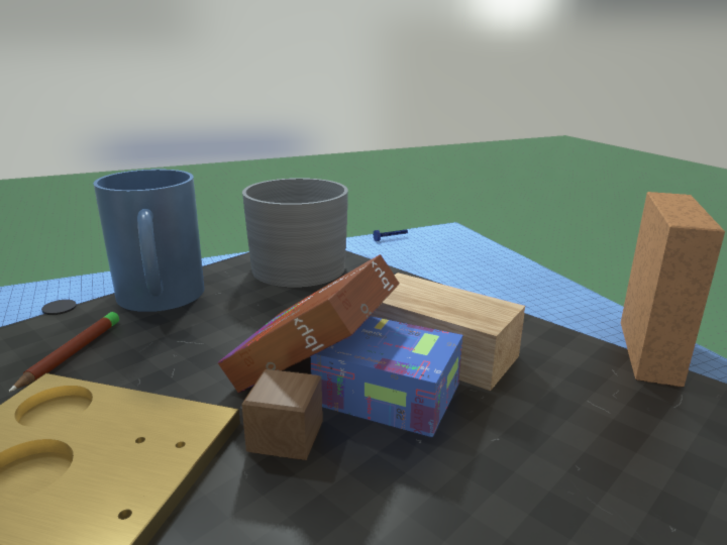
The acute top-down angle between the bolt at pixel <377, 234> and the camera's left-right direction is 24 degrees.
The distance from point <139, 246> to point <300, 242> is 12.5 centimetres.
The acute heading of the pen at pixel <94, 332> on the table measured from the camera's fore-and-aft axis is 13 degrees.
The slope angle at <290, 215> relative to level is 89 degrees.
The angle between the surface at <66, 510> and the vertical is 90 degrees.
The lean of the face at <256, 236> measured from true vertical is 3 degrees.
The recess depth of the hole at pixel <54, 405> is 0.7 centimetres.
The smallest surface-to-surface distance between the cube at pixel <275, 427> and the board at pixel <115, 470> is 1.3 centimetres.
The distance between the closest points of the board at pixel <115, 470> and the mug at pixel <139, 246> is 8.9 centimetres.
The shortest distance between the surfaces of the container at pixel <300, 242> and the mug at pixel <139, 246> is 4.1 centimetres.
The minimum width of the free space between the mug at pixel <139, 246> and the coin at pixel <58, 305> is 2.9 centimetres.
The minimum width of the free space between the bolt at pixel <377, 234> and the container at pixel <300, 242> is 6.1 centimetres.
